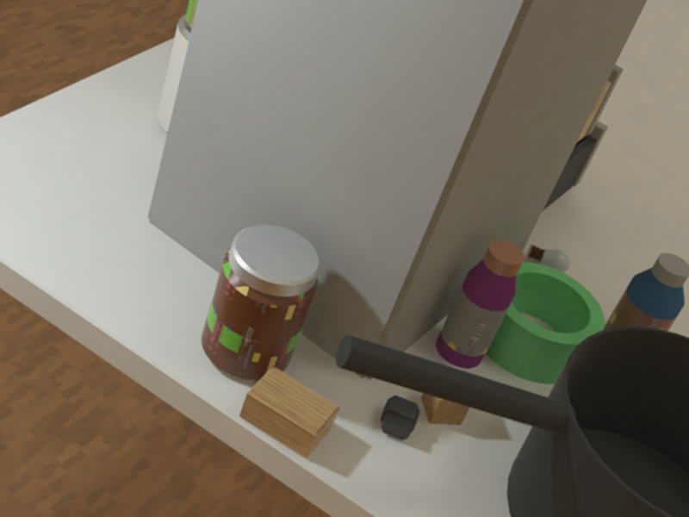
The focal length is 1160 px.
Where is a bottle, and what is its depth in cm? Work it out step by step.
Pixel: (481, 306)
Endpoints: (458, 292), (504, 315)
Span in the image = √((504 − 458)² + (315 − 292)²) = 51 px
True span ≈ 4.1 cm
Distance from the camera = focal length × true span ÷ span in the image = 1160 × 4.1 ÷ 51 = 93.3 cm
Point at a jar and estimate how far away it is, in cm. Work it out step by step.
Pixel: (260, 302)
Endpoints: (235, 376), (285, 228)
Span in the image = √((285 − 235)² + (376 − 228)²) = 156 px
True span ≈ 11.8 cm
Distance from the camera = focal length × true span ÷ span in the image = 1160 × 11.8 ÷ 156 = 87.7 cm
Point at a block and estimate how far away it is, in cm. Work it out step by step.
Pixel: (288, 411)
Endpoints: (252, 388), (325, 434)
Span in the image = √((325 − 252)² + (434 − 388)²) = 86 px
True span ≈ 6.3 cm
Distance from the camera = focal length × true span ÷ span in the image = 1160 × 6.3 ÷ 86 = 85.0 cm
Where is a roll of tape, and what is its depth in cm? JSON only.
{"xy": [555, 309], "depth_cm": 103.6}
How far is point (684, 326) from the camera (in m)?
1.107
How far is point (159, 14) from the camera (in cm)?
270.6
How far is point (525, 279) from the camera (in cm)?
102.1
